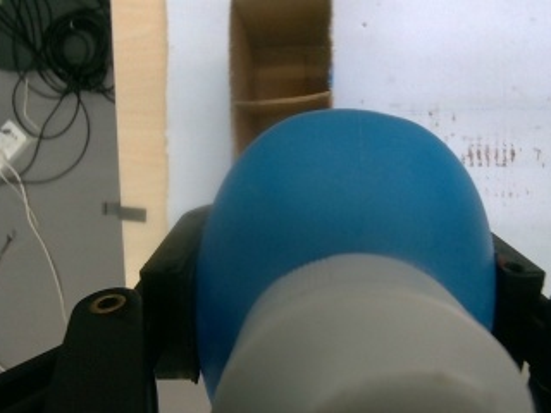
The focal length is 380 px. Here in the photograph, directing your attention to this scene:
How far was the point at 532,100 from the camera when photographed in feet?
1.61

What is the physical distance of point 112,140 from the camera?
133.2 cm

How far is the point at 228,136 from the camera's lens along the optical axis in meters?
0.55

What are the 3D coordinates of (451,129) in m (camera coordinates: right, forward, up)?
(0.243, 0.507, 0.105)

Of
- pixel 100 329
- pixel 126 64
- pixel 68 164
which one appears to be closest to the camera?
pixel 100 329

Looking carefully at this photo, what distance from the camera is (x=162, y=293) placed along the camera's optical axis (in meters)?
0.08

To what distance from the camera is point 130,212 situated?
0.60 m

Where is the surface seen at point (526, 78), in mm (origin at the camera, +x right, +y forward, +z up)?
(337, 490, 173)

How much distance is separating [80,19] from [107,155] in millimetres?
463

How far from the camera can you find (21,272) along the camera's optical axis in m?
1.45

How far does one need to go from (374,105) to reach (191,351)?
495 millimetres

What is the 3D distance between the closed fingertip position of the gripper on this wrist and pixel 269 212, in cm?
4.2

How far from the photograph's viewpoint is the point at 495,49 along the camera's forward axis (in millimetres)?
490

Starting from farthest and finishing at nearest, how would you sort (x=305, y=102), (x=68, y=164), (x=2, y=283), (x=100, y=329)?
(x=2, y=283), (x=68, y=164), (x=305, y=102), (x=100, y=329)

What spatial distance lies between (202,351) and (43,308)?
1678 millimetres

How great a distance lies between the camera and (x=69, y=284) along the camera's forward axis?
1.43 m

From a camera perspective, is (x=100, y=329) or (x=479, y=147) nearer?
(x=100, y=329)

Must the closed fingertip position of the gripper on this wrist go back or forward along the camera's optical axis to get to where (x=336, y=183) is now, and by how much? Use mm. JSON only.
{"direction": "back", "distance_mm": 39}

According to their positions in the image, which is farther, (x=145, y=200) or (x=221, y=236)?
(x=145, y=200)

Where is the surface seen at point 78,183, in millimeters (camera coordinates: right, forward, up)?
(-714, 1370, 84)

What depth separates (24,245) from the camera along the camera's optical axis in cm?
142.8

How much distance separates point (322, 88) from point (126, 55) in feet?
0.97

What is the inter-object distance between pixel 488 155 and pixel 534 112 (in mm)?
83

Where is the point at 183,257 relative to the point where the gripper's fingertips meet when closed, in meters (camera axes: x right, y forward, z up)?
(-0.033, -0.032, -0.003)

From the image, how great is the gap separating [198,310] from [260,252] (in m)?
0.02

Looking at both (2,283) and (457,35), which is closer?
(457,35)

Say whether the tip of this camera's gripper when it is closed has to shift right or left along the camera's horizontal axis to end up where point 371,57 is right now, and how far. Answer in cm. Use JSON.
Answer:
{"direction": "right", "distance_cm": 11.9}
